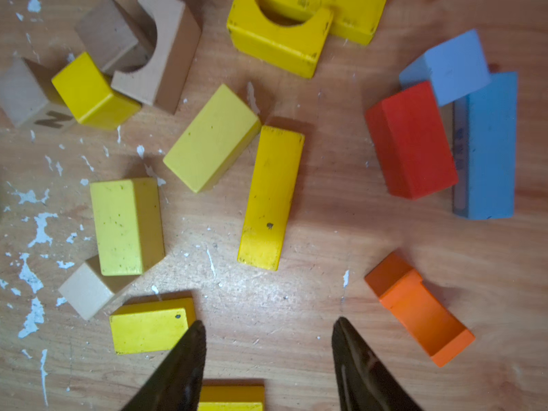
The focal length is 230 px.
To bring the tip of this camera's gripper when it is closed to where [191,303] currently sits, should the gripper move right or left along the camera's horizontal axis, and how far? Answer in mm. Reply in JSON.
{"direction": "left", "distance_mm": 65}

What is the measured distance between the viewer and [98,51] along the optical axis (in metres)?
0.14

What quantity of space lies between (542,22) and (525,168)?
0.09m

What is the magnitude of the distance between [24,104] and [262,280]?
192mm

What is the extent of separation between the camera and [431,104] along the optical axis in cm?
13.3

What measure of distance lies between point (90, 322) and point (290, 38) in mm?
251

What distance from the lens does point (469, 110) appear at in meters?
0.15

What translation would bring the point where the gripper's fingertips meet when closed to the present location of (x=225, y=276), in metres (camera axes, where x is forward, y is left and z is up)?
(0.086, 0.038, -0.003)

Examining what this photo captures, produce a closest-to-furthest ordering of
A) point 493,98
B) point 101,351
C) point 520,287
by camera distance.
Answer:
point 493,98
point 520,287
point 101,351

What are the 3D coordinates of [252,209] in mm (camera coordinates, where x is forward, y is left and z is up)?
(161, 15, -2)

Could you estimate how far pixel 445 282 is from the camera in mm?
175

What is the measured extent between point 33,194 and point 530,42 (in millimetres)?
377

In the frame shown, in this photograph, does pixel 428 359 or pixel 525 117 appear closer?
pixel 525 117

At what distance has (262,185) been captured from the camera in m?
0.16

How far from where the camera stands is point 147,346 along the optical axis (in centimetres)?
17.5

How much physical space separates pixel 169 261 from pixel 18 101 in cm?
13.5

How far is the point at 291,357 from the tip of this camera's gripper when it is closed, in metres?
0.11

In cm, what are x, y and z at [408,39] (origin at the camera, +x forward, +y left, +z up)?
(15.7, -9.2, 10.6)

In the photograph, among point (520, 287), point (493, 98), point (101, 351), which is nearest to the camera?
point (493, 98)

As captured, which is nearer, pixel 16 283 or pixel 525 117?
pixel 525 117

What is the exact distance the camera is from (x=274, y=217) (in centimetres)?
16.0

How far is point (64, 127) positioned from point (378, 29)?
237 millimetres

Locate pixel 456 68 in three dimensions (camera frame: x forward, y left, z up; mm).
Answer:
(130, -103, 73)

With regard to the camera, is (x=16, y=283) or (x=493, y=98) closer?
(x=493, y=98)

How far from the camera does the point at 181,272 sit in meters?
0.18

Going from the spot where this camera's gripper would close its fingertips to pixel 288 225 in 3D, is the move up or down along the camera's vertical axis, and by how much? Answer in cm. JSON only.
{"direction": "up", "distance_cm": 3.5}

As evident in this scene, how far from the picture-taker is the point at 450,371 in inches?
7.19
